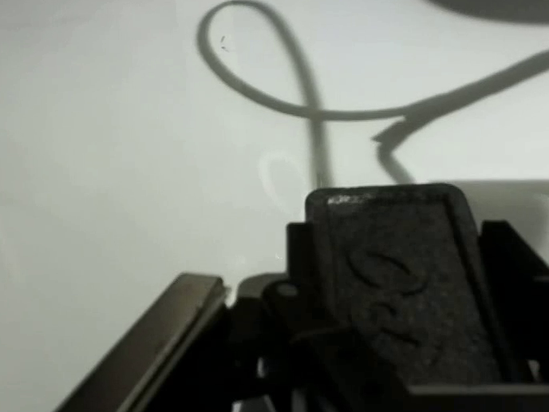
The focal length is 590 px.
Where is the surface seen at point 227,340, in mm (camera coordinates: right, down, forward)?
(-9, 26, 115)

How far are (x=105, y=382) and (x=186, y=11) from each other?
0.385 metres

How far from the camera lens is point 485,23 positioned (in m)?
0.383

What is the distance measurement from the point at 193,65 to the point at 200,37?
43mm

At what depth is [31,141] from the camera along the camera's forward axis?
0.308m

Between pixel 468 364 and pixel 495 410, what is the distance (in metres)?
0.043

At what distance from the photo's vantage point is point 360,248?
15.9cm

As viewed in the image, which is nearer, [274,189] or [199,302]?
[199,302]

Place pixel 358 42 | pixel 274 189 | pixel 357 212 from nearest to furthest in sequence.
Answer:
pixel 357 212 → pixel 274 189 → pixel 358 42

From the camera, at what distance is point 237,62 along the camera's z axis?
361 millimetres

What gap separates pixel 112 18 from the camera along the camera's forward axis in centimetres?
43.6

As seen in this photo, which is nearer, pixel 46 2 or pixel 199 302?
pixel 199 302

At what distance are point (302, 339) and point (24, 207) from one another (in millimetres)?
205

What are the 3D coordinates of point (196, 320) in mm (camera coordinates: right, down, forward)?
(-15, 22, 111)

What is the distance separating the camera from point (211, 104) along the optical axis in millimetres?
320

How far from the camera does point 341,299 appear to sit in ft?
0.487

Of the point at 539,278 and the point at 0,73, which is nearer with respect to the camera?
the point at 539,278

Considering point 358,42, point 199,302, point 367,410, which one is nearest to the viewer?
point 367,410

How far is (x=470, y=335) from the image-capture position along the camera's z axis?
0.138m

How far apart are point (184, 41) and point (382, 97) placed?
0.151 meters

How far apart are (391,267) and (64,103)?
0.248 metres

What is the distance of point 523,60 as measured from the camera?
0.337 metres

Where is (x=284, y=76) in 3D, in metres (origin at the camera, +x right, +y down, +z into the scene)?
(0.006, -0.076, 0.341)
